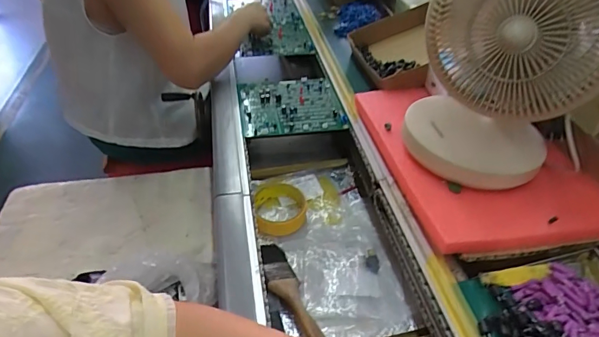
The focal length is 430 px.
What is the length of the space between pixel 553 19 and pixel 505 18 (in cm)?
4.6

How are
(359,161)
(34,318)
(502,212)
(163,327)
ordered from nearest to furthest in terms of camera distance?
(34,318), (163,327), (502,212), (359,161)

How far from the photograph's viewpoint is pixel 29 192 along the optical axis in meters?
0.89

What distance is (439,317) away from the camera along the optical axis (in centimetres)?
46.3

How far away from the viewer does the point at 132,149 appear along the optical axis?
0.93m

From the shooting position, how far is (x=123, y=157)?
957mm

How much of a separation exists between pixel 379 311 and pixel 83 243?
56.9 cm

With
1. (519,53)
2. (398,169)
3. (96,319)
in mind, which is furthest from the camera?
(398,169)

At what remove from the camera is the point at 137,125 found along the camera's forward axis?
2.992 ft

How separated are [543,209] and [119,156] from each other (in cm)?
83.0

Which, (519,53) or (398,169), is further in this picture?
(398,169)

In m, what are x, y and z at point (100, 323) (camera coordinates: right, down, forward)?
(-0.145, 0.113, 0.312)

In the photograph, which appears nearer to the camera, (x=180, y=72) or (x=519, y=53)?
(x=519, y=53)

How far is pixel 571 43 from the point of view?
0.45 m

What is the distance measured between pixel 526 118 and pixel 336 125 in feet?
0.96

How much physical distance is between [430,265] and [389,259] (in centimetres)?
11.8

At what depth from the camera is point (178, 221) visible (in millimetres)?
841

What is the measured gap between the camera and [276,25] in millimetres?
937

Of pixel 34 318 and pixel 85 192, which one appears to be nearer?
pixel 34 318

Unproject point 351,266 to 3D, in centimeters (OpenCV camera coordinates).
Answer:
(7.2, 13.7, 59.5)

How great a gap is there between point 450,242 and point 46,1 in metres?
0.85

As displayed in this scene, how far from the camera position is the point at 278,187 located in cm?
68.2

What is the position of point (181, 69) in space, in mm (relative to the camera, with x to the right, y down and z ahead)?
(-214, -181, 776)
